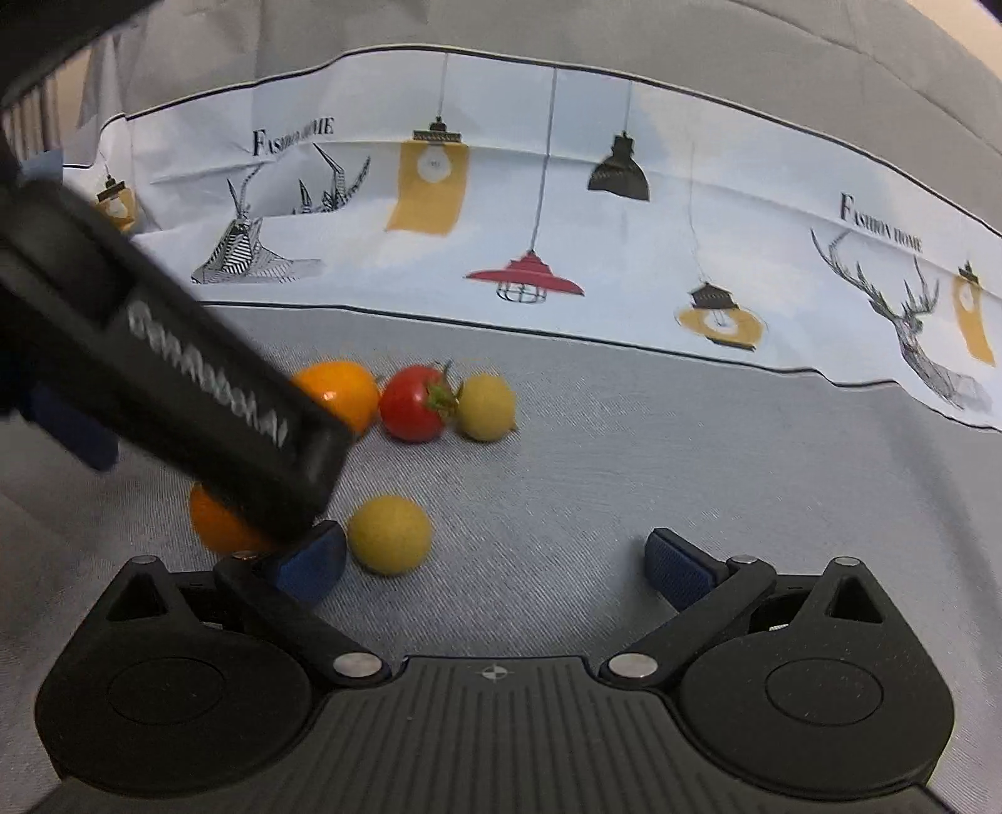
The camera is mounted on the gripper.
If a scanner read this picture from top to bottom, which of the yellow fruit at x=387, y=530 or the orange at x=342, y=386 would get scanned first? The orange.
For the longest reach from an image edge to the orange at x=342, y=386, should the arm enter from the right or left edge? Right.
